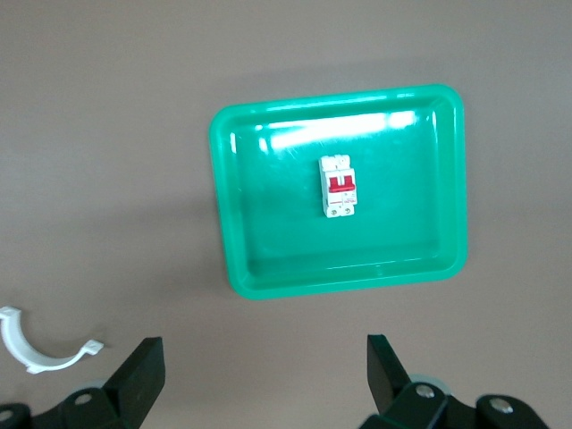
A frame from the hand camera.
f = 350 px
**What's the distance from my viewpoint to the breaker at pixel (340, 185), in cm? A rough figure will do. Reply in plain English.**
In this image, the depth of the breaker at pixel (340, 185) is roughly 42 centimetres.

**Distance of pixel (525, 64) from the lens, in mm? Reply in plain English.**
Along the camera's viewing axis, pixel (525, 64) is 459 millimetres out.

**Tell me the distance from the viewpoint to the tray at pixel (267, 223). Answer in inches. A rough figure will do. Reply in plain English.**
Looking through the camera, the tray at pixel (267, 223) is about 19 inches away.

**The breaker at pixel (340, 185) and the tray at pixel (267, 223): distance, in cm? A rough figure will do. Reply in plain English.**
Taking depth into account, the breaker at pixel (340, 185) and the tray at pixel (267, 223) are 13 centimetres apart.

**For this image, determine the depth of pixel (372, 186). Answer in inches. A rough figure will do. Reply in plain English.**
Seen from the camera, pixel (372, 186) lies at a depth of 19 inches.

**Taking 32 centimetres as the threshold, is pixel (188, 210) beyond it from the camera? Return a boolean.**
True

